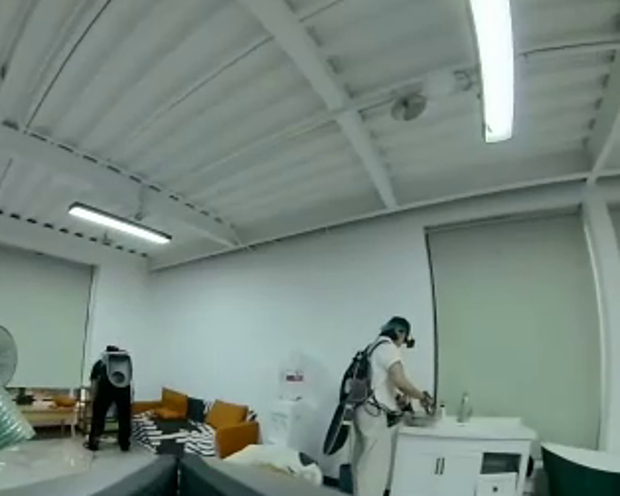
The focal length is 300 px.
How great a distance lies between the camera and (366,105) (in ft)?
6.219

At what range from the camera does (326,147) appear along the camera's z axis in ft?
8.278

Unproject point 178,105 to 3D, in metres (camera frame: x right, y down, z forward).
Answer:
(-0.801, -1.000, 1.855)

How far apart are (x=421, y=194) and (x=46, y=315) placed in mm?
4849

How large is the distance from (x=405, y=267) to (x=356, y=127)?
1.509 metres

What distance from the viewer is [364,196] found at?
3254 mm

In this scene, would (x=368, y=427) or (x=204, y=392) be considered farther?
(x=204, y=392)

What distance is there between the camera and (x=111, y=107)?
1696mm

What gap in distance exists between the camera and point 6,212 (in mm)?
2511

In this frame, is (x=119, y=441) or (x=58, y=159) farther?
(x=119, y=441)

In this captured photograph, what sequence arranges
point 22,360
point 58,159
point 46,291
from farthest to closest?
point 46,291, point 22,360, point 58,159

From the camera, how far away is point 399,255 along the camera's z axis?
10.270 ft

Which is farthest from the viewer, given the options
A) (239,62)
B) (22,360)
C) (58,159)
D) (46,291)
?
(46,291)

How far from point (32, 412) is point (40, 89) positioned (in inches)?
135.13

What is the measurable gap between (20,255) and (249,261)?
330.1 cm

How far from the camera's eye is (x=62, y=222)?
306.8 cm

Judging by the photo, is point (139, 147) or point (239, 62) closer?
point (239, 62)

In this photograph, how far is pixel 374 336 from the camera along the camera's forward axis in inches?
116.42

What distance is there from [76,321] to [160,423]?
82.66 inches

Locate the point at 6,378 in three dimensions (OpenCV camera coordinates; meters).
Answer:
(-3.229, 1.357, 1.897)

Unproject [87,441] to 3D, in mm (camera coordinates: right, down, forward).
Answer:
(-2343, 2172, 2222)

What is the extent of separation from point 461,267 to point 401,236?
628 mm

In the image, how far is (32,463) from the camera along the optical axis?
152.8 centimetres
